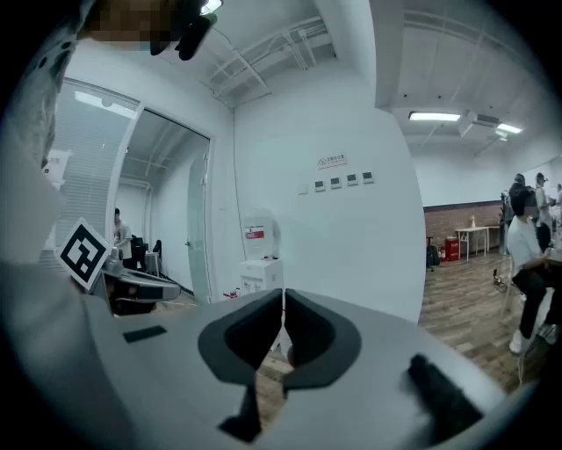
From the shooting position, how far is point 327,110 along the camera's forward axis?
108.2 cm

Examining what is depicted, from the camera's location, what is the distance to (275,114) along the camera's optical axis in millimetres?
1368

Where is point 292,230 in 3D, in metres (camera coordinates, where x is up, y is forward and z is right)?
(-0.052, 1.221, 0.096)

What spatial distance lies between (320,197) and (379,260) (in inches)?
27.81

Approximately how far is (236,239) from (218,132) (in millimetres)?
1534

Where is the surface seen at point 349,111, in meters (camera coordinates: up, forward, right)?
(1.119, 0.987, 0.653)

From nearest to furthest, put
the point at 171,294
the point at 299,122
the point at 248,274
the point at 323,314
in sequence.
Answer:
the point at 323,314 < the point at 171,294 < the point at 248,274 < the point at 299,122

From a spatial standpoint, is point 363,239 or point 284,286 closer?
point 363,239

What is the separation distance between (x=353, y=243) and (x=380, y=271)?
31.7 centimetres

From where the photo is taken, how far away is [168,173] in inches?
102.38

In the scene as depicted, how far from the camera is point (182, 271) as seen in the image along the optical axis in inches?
87.55

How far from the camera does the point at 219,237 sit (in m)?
1.49

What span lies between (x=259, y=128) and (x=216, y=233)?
55.46 inches

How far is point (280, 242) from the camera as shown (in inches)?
50.19

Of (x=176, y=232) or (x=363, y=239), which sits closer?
(x=363, y=239)

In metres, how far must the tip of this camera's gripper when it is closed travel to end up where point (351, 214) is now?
1.06

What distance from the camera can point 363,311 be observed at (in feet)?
0.22

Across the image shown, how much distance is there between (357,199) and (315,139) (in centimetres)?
71.0

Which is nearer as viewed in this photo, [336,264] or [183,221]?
[336,264]

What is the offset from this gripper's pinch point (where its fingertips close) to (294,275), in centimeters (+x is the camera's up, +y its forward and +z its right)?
(-41.9, 109.1, 12.0)

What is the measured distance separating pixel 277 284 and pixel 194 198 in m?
1.70

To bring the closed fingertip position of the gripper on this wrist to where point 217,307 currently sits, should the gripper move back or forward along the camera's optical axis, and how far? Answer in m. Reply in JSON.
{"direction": "back", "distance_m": 0.034}

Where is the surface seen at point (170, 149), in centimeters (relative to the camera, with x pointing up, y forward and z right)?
(176.1, 231.6, -261.2)

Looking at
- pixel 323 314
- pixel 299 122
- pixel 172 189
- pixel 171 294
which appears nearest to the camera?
pixel 323 314

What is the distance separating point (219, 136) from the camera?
156.1 cm

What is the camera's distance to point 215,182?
1.50 m

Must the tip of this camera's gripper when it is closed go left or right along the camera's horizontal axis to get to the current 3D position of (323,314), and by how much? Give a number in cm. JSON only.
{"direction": "right", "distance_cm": 3.0}
